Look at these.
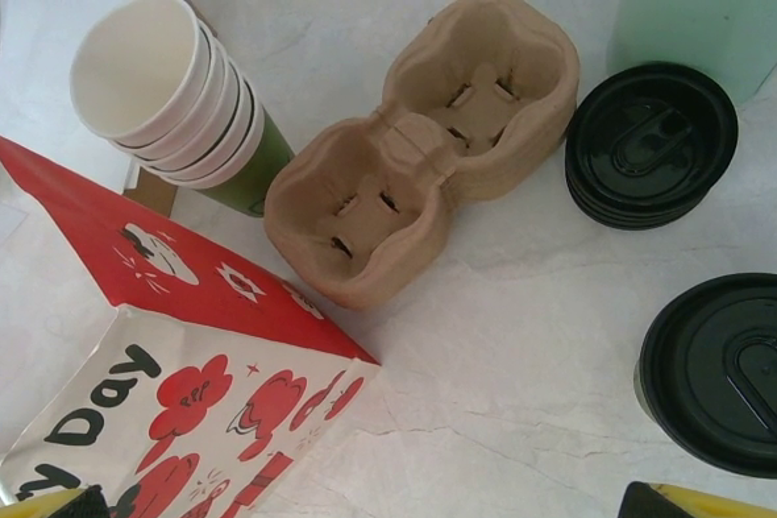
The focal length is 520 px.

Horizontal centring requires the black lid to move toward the left.
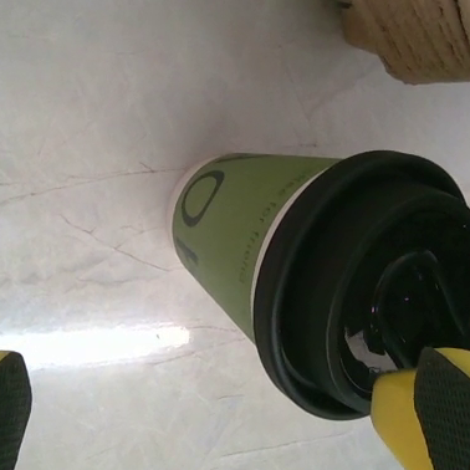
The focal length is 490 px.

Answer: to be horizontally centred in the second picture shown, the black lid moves left.
